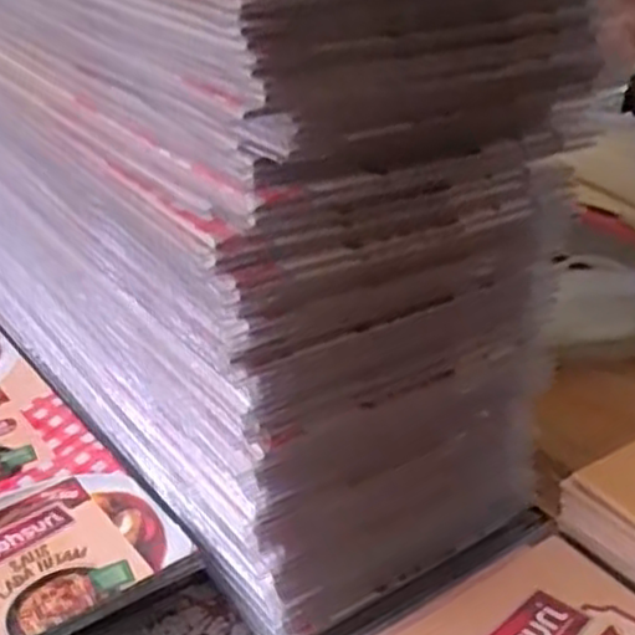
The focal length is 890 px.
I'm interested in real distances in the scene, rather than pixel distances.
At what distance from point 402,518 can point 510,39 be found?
0.181 m

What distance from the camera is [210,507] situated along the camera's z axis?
1.078 feet

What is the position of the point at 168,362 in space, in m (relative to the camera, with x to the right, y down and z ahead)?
(-0.054, 0.017, 0.321)

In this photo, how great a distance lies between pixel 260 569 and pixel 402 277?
118 millimetres

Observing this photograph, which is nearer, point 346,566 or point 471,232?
point 471,232

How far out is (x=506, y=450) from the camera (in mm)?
370

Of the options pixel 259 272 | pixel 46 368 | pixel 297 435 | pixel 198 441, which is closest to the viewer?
pixel 259 272

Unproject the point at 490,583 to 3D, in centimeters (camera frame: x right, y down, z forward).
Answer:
(7.3, 11.2, 36.4)

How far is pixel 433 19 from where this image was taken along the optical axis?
259 mm

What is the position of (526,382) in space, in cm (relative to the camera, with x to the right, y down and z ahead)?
(8.3, 2.6, 35.4)

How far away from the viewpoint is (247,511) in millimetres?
303

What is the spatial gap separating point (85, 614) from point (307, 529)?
95 millimetres

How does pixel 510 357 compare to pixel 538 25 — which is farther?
pixel 510 357

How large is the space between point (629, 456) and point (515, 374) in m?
0.090

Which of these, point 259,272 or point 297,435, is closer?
point 259,272

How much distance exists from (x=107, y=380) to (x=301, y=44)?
20.6cm

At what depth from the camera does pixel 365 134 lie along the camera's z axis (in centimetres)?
26.3

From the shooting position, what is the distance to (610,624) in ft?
1.128

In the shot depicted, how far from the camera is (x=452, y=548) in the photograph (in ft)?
1.241

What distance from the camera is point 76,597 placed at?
34.1 cm

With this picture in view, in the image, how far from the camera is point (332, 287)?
278mm

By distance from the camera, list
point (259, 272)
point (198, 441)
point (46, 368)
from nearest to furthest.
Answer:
point (259, 272), point (198, 441), point (46, 368)

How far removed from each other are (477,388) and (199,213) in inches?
5.26
